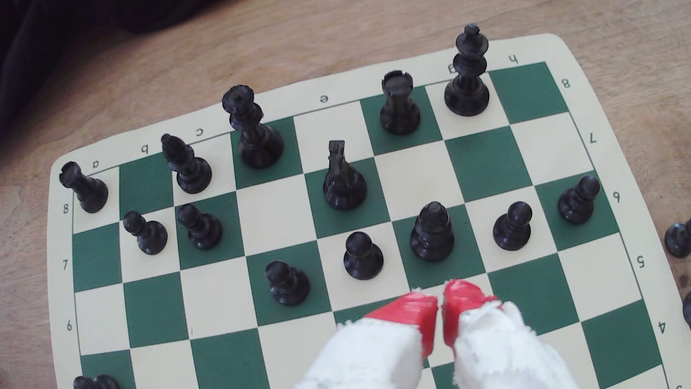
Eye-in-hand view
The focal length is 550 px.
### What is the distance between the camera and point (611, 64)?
Depth: 11.3in.

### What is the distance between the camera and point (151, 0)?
Depth: 12.7in.

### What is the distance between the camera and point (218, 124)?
Depth: 11.8in.

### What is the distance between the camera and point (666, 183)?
Depth: 10.0in.

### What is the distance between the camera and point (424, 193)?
Depth: 10.5in.

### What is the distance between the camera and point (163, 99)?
Depth: 12.3in.

